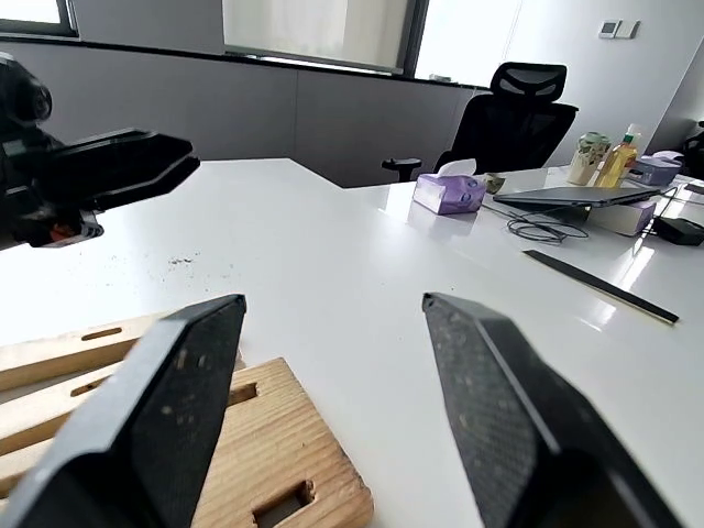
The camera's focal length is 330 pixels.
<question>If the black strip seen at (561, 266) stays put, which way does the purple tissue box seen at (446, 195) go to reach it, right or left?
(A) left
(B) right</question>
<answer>B</answer>
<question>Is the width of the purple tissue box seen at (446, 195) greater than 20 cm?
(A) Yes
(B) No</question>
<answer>B</answer>
